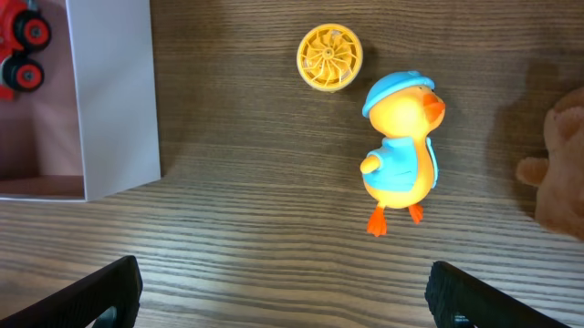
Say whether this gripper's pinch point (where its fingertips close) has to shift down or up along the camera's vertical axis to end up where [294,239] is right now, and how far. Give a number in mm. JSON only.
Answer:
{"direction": "down", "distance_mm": 38}

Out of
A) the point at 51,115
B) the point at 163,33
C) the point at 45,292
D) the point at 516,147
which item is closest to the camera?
the point at 516,147

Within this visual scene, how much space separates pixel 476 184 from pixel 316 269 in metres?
0.161

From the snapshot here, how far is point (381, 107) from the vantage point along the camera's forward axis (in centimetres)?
21.4

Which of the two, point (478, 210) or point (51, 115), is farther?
point (51, 115)

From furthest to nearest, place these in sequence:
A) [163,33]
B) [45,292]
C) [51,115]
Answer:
[45,292], [51,115], [163,33]

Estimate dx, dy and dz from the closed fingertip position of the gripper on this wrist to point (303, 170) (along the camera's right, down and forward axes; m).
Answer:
(0.013, -0.028, 0.178)

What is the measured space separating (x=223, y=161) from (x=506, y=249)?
0.264 m

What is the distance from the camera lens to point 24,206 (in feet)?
1.081

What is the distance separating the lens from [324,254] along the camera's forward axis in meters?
0.280

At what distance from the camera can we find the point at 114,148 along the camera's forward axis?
0.245 metres

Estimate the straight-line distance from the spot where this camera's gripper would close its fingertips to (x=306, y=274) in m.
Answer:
0.205

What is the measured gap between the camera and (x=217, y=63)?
0.894 feet

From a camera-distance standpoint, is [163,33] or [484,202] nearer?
[484,202]

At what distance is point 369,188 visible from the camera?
22.9cm

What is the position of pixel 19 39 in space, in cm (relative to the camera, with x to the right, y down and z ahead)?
(-25.6, -11.7, 27.9)

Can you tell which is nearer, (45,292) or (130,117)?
(130,117)

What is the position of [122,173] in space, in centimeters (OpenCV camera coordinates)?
(-14.3, 0.9, 25.3)

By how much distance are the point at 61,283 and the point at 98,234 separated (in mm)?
82

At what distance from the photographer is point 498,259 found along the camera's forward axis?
0.835 feet

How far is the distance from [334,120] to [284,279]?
0.160 m

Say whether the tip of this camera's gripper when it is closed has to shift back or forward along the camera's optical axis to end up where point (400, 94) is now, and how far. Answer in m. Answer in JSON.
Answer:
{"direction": "forward", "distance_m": 0.112}

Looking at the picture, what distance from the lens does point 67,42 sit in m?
0.293

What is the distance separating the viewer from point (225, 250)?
0.295 m

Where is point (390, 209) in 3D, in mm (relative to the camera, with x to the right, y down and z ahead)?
(90, 41, 265)

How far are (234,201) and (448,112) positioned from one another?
0.680ft

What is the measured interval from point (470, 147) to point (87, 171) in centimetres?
30.6
